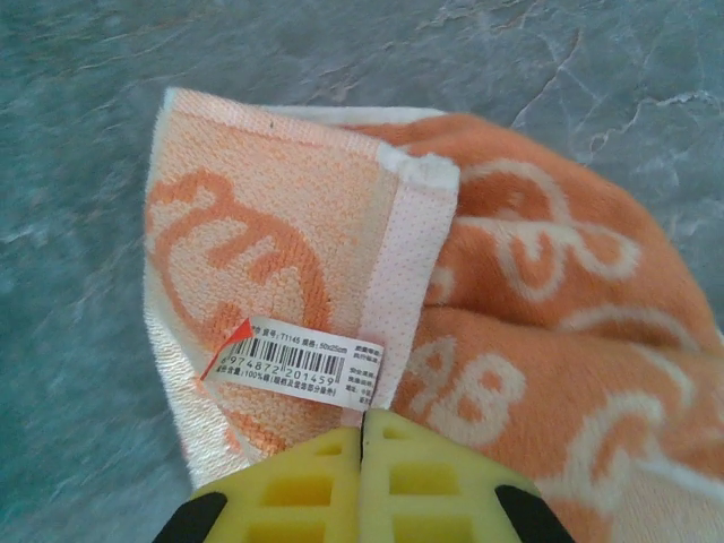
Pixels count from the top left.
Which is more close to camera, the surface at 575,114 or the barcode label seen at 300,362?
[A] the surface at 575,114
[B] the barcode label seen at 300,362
[B]
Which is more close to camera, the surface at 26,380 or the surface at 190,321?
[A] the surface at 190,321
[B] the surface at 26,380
[A]
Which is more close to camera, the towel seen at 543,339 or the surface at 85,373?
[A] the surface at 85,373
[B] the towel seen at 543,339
[B]
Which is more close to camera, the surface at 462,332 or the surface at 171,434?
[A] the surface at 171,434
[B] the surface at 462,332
[B]
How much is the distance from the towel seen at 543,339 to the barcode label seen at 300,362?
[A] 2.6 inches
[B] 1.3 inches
[A]
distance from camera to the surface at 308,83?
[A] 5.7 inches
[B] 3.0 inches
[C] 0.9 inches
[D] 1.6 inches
[A]
